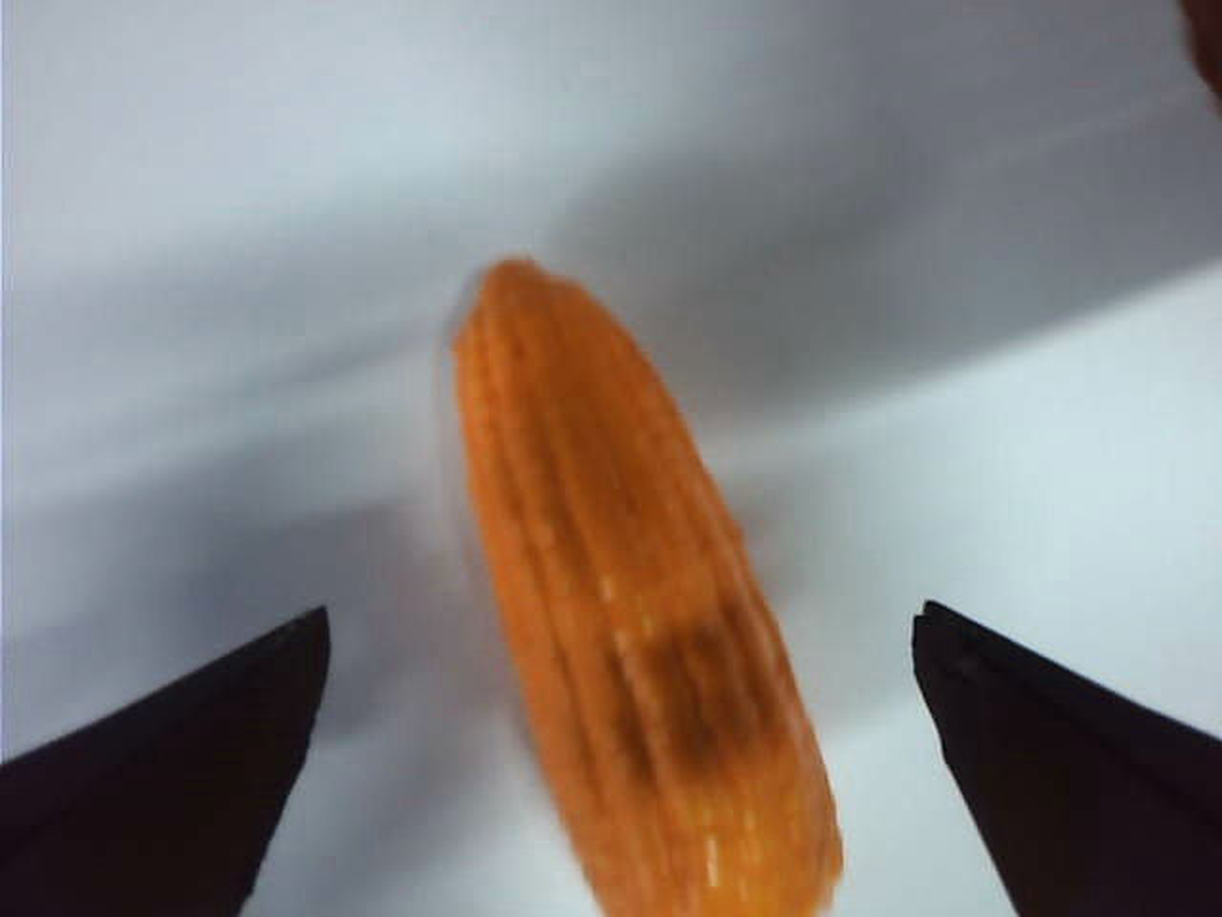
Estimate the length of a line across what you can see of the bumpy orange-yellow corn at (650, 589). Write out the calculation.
True span ~ 4.5 cm
Opposite edges: (507, 638), (746, 557)
Span in the image = sqrt((746 - 507)**2 + (638 - 557)**2) = 252 px
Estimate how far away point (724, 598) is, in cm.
14.8
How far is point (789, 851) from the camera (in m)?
0.145
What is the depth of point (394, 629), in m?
0.122
